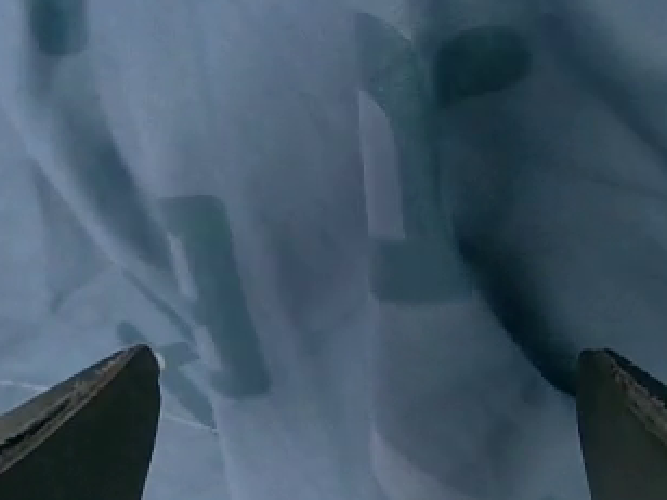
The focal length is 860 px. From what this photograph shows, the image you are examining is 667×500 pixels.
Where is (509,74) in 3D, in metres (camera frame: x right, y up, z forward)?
(0.035, 0.035, 0.169)

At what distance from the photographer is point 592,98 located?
0.544ft

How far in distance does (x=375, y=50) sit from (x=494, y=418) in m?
0.08

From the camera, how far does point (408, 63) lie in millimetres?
166

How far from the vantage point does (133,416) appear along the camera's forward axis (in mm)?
137

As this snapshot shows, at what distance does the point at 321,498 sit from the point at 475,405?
0.158 ft

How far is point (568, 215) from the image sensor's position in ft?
0.57

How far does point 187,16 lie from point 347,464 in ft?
0.35

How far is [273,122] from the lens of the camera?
0.18 meters

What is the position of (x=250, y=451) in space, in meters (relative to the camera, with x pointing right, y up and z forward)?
(-0.019, -0.048, 0.203)

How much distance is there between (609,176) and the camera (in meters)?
0.17

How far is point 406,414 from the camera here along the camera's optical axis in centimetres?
17.8

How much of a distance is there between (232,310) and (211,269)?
0.034ft

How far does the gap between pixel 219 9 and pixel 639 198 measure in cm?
9.4

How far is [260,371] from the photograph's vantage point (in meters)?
0.20

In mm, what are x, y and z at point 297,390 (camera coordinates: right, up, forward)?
(-8, -32, 197)

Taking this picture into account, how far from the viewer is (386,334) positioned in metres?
0.18

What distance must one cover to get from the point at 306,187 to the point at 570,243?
57 mm
